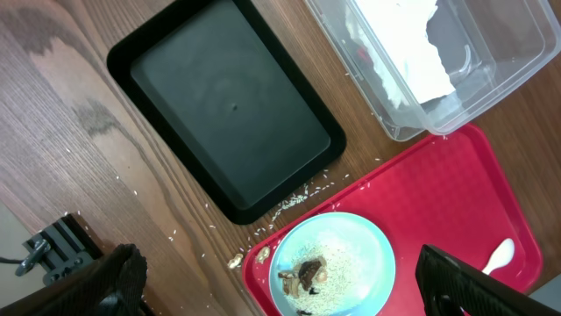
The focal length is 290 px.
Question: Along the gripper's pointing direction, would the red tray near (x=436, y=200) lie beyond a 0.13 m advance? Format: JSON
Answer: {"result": true}

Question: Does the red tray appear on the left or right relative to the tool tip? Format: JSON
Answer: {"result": "right"}

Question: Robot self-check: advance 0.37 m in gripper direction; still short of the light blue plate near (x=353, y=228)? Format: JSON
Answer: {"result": false}

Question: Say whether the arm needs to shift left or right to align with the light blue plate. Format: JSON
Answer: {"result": "right"}

